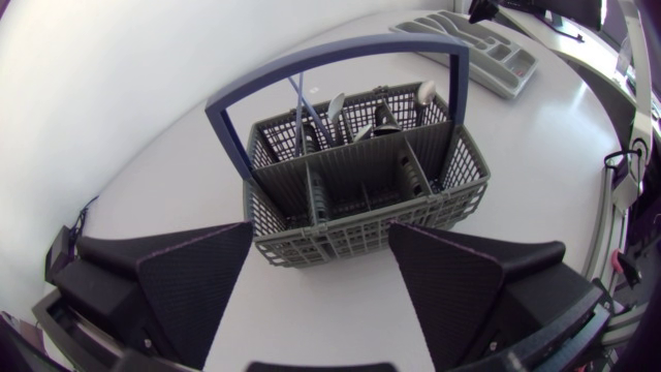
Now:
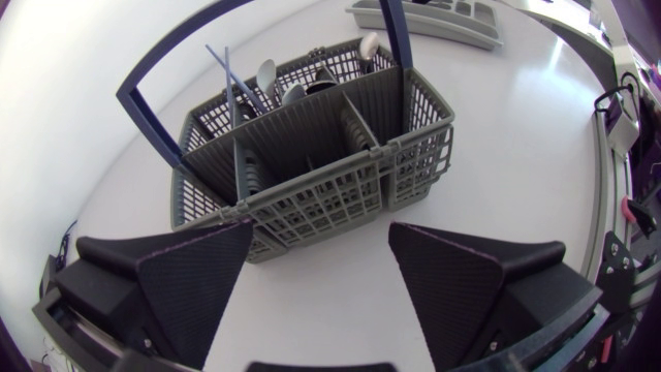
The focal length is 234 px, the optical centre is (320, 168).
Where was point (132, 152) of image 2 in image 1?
[168, 140]
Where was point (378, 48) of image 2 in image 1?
[434, 96]
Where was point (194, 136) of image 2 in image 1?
[258, 148]
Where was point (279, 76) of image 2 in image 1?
[344, 107]
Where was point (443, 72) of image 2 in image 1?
[478, 113]
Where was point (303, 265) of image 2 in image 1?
[343, 273]
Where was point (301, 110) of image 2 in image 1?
[368, 147]
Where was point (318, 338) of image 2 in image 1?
[349, 336]
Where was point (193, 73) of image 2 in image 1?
[236, 71]
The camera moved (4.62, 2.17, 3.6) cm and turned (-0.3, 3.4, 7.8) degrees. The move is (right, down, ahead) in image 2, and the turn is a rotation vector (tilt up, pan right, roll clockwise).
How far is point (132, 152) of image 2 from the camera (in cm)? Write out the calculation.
In image 1: (168, 140)
Lens distortion: too large to triangulate
Estimated depth ≈ 46.9 cm
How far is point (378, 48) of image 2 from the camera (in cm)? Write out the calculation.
In image 1: (434, 96)
Lens distortion: too large to triangulate
Estimated depth ≈ 21.1 cm
